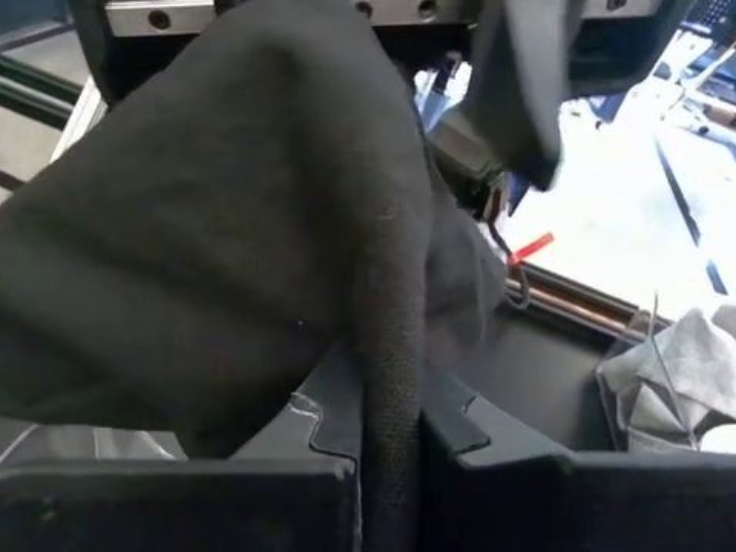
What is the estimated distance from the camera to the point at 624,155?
11.487 feet

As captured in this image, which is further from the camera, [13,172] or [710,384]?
[13,172]

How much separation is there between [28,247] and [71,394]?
0.038 metres

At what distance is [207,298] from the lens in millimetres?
109

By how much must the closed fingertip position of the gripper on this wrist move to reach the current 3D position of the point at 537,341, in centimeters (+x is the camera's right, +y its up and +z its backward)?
(16.6, -4.8, -40.2)

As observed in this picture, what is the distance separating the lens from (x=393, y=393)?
0.253 ft

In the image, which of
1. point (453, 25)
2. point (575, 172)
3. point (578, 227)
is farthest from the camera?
point (575, 172)

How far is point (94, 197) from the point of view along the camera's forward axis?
108mm

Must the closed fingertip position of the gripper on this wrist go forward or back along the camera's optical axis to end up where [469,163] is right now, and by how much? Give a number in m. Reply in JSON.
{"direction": "forward", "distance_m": 0.330}

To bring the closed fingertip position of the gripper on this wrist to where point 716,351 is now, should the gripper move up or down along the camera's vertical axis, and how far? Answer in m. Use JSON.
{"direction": "down", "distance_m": 0.040}

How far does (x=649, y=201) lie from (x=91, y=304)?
11.205 ft

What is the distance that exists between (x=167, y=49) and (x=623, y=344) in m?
0.458

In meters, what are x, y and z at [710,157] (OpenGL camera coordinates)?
(2.599, 0.904, -3.953)

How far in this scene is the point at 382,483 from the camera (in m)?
0.073

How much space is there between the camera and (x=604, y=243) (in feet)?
8.220

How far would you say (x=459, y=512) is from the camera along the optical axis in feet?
0.202

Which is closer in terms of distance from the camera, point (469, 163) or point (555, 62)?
point (555, 62)

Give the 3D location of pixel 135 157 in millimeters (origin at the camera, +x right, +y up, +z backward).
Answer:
(-51, 26, -106)

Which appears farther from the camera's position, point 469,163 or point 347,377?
point 469,163

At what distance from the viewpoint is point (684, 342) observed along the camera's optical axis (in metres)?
0.416

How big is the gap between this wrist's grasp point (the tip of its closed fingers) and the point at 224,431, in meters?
0.040

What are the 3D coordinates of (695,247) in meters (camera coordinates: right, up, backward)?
(1.722, 0.150, -2.744)

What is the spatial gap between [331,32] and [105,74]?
0.085 metres

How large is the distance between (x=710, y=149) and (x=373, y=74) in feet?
16.134

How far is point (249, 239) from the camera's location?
106mm

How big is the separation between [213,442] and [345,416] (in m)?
0.060

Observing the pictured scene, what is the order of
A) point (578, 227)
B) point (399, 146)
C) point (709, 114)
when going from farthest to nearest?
point (709, 114) > point (578, 227) > point (399, 146)
